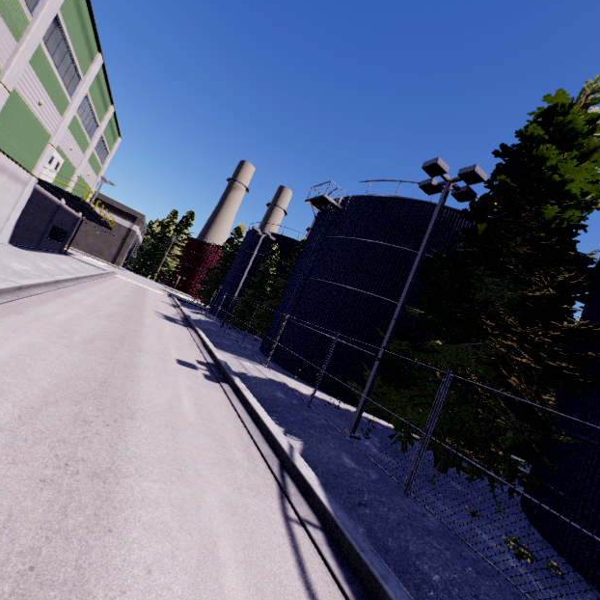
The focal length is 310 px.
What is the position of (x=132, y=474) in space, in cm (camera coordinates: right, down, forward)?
(-231, 241, 432)

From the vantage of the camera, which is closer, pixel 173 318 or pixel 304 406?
pixel 304 406

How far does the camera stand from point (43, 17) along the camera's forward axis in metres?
14.7

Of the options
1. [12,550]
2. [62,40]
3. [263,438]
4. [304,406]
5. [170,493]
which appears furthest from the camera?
[62,40]

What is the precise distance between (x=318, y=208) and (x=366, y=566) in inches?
808

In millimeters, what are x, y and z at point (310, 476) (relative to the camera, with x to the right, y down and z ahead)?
(197, 3316, 5857)

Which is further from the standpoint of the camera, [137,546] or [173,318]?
[173,318]

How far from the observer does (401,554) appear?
5.15 meters

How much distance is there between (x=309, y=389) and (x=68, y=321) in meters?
10.7

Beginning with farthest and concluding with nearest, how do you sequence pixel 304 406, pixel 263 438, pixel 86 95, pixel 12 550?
pixel 86 95, pixel 304 406, pixel 263 438, pixel 12 550

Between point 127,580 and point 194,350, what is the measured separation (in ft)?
38.2

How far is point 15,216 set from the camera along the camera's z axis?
21331 mm

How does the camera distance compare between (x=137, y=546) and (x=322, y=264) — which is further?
(x=322, y=264)

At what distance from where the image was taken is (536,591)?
5523 millimetres

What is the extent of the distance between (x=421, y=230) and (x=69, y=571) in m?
18.3

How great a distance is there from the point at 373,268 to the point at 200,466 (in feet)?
48.3

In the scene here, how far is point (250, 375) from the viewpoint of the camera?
1402 cm

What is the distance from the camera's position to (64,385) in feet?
19.5

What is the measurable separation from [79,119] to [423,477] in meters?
32.2

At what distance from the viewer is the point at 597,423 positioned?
8.14 m

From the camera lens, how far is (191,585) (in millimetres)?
3101

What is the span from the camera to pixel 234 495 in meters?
4.82

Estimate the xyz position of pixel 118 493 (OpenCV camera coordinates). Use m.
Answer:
(-2.25, 2.39, 3.87)
